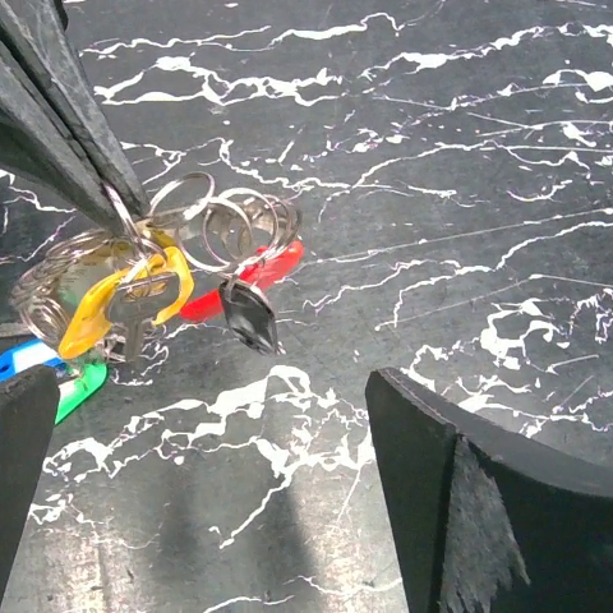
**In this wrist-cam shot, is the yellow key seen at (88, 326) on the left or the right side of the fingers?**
Left

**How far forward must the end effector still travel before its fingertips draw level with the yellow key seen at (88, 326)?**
Approx. 20 mm

